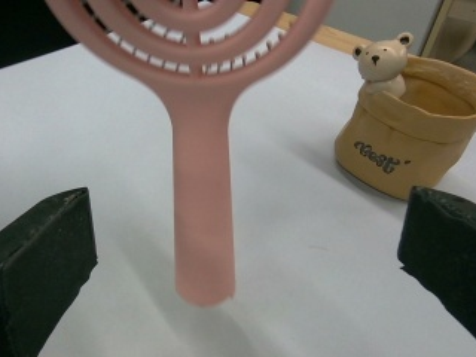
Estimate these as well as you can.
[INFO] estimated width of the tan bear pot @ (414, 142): 7.3 cm
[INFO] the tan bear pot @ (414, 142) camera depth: 20.2 cm
